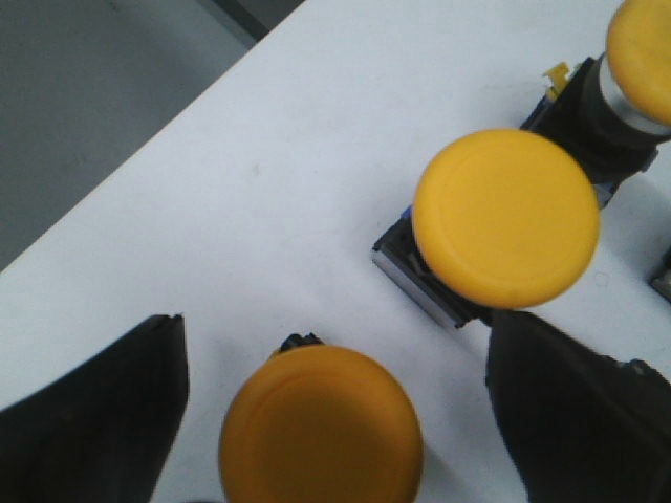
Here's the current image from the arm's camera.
From where the picture was taken, pixel (x=622, y=451) is about 7.2 cm away.
Relative to the camera, the yellow button at (x=322, y=428) sits at a depth of 9.6 cm.
The segment joining the yellow button at (x=322, y=428) and pixel (x=339, y=474) has a length of 0.8 cm.
The camera depth at pixel (x=320, y=37) is 19.8 cm.
Seen from the camera, pixel (x=547, y=431) lies at a depth of 9.2 cm.
